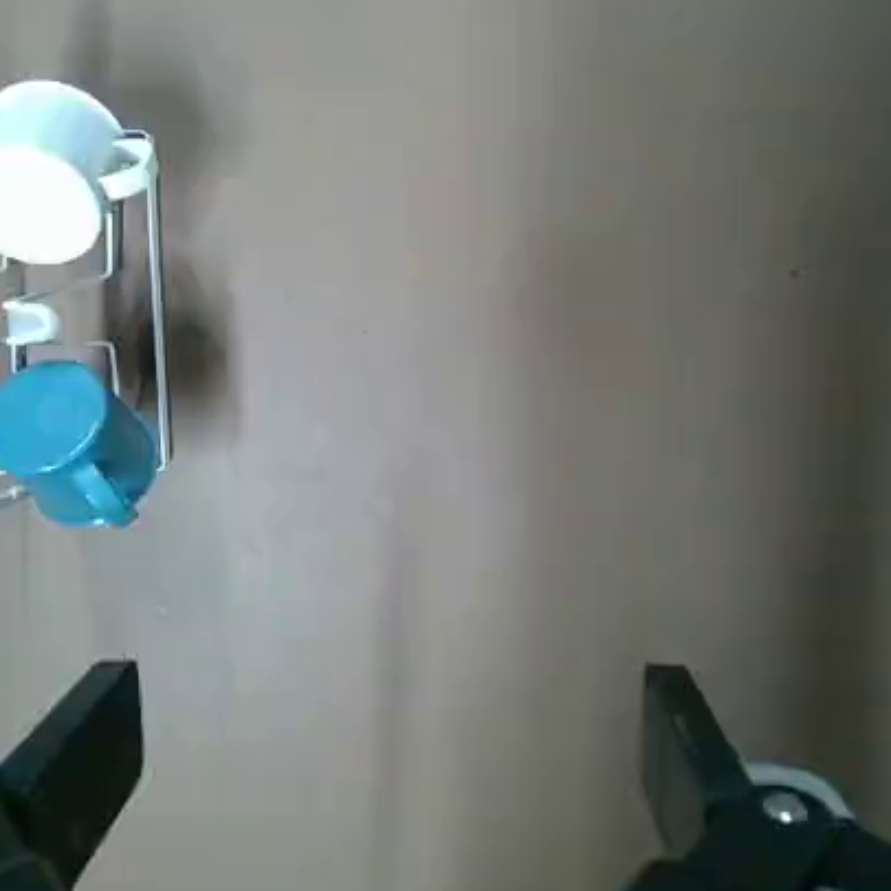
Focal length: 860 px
To avoid the blue cup at pixel (69, 443), the gripper should sidestep right.
Vertical direction of the white cup at pixel (47, 170) from the blue cup at pixel (69, 443) in the frame: up
The gripper backs away from the white cup at pixel (47, 170) by moving to the right.
